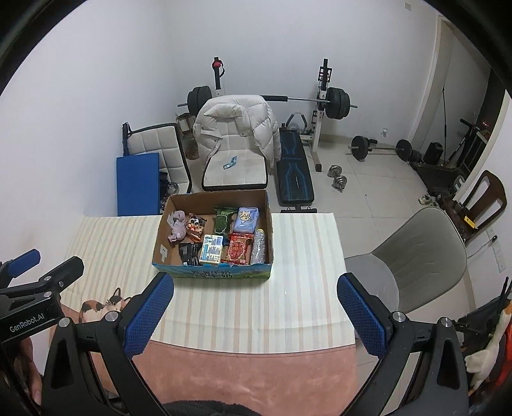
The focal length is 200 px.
Estimate the width of the smoother blue plastic-wrapped pack: is it above 6.1 inches?

No.

Imagine sliding the green packet near (x=223, y=220) to where the cardboard box near (x=201, y=204) is: how far left/right, up/down and forward/back does it go, by the camera's axes? Give it in inches.

3.2 inches to the left / 2.2 inches up / 1.4 inches forward.

